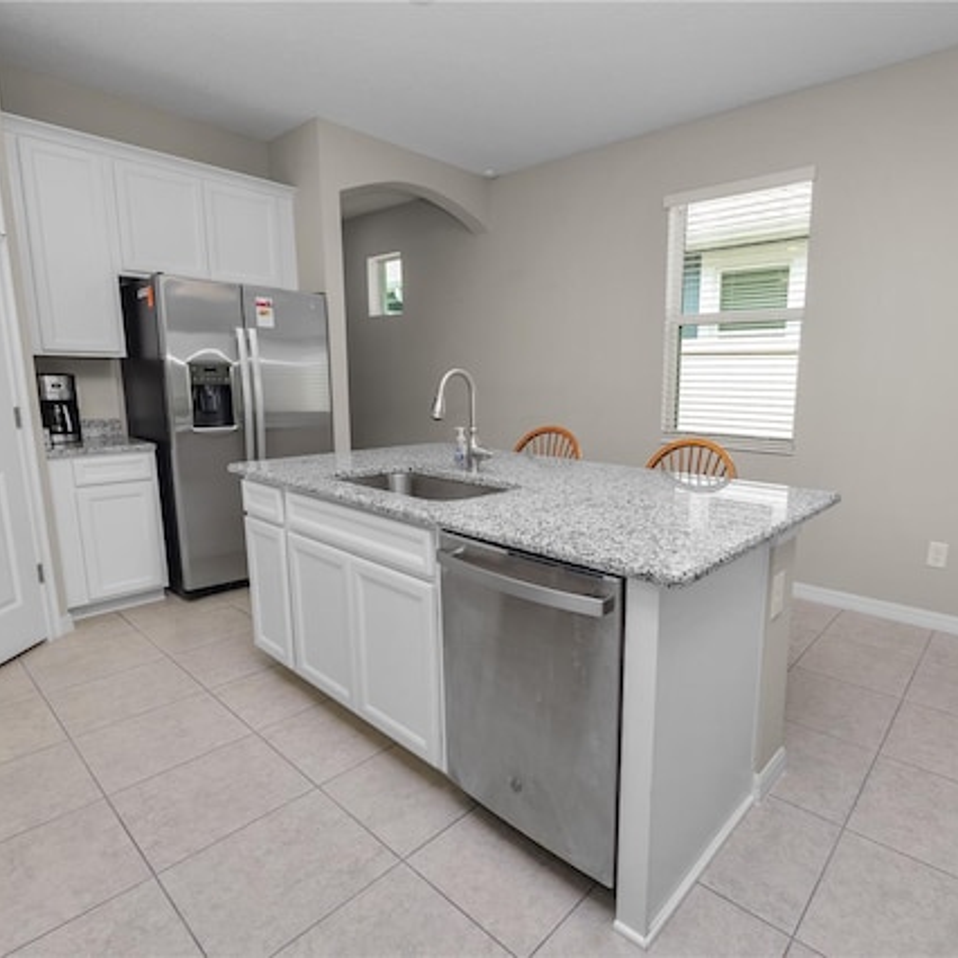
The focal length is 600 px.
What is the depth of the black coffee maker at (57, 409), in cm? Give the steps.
Opposite edges: (55, 372), (63, 444)
True span ≈ 37.3 cm
Span in the image = √((63 - 55)² + (444 - 372)²) = 72 px
Distance = focal length × true span / span in the image = 600 × 37.3 / 72 = 310.8 cm
